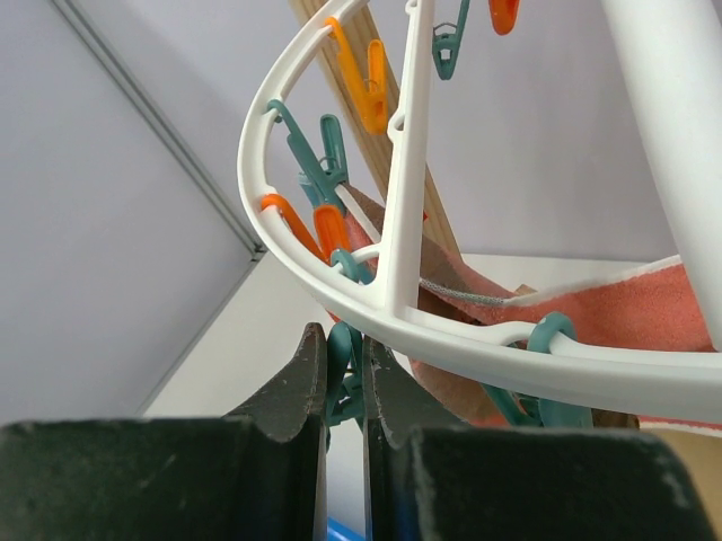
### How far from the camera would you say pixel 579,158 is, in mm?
It's about 542 millimeters away.

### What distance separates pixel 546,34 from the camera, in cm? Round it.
It's about 45 centimeters away.

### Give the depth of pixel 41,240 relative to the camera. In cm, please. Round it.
Around 76 centimeters.

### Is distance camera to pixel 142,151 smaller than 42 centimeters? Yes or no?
No.

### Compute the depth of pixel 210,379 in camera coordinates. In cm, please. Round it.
Somewhere near 81 centimeters.

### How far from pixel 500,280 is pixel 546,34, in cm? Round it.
~35 centimeters

